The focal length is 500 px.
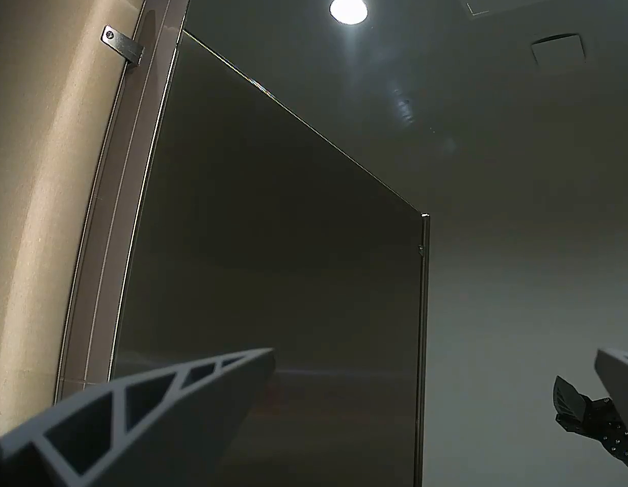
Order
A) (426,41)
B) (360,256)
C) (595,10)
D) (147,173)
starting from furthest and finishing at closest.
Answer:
(426,41), (595,10), (360,256), (147,173)

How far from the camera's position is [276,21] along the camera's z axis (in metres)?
2.132

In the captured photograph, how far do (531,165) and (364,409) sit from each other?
58.60 inches

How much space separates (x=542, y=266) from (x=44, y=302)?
6.166ft

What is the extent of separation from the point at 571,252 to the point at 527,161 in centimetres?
48.0

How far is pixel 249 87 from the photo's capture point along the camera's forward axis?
0.951 meters

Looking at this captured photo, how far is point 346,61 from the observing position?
2.255 meters

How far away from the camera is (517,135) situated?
219.4 cm

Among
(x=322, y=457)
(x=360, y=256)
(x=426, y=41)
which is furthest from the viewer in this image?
(x=426, y=41)

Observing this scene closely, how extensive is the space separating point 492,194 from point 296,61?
1.105 metres

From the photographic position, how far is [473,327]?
2.103 m

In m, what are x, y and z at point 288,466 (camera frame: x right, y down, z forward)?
(-0.055, 0.419, 0.944)

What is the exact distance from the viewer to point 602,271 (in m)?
1.858

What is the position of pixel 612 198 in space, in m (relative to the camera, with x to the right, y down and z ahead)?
(1.253, -0.187, 1.891)

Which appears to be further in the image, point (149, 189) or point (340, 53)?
point (340, 53)

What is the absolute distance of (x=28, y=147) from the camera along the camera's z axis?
63.6 centimetres

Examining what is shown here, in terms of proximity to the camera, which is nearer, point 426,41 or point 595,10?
point 595,10

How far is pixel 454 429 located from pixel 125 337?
5.672ft

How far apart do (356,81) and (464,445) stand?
1726mm

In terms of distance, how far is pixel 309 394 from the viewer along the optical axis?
3.343 feet

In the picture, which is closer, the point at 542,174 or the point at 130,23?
the point at 130,23

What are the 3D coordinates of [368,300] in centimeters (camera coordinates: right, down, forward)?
(12.7, 14.6, 124.1)

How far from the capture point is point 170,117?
2.594 feet
